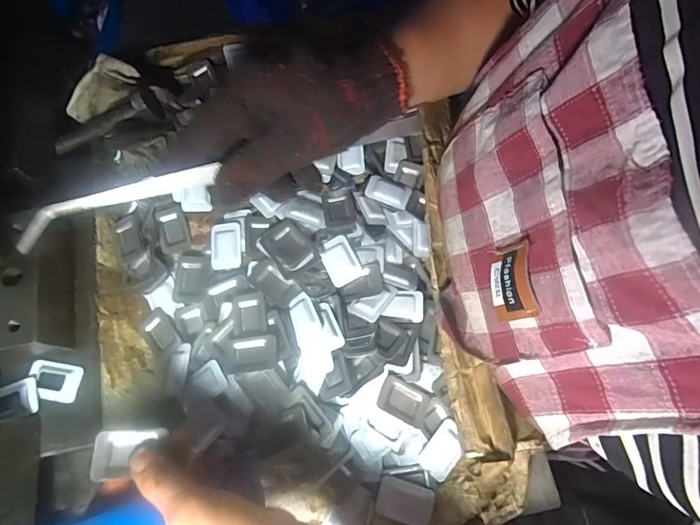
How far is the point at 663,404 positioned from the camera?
19.3 centimetres

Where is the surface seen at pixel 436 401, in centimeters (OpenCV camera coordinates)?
(6.6, 10.7, 32.3)

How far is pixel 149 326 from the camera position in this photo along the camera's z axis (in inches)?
13.44

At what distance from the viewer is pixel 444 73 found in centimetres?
32.1

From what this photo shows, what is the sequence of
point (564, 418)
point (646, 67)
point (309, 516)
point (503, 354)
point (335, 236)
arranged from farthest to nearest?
point (335, 236) > point (309, 516) > point (503, 354) > point (564, 418) > point (646, 67)

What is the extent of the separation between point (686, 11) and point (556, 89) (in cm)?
5.6

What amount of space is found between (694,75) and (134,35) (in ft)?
3.260

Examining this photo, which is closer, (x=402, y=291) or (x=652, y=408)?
(x=652, y=408)

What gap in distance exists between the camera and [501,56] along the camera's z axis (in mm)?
279

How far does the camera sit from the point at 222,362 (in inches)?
12.42

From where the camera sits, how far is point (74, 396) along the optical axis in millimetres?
303

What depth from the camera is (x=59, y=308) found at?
1.004 ft

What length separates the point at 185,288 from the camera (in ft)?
1.138

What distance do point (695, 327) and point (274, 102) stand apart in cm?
23.7

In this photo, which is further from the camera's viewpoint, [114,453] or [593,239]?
[114,453]

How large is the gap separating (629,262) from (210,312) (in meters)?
0.289

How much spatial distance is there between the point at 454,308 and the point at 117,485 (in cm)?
24.5

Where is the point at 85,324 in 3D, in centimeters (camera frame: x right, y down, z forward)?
(-20.6, 4.8, 32.2)

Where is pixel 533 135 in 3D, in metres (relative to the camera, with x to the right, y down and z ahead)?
(0.101, -0.070, 0.231)

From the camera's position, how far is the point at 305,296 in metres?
0.329

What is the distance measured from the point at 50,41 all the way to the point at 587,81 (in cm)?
139.1

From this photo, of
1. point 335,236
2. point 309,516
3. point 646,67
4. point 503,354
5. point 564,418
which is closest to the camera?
point 646,67
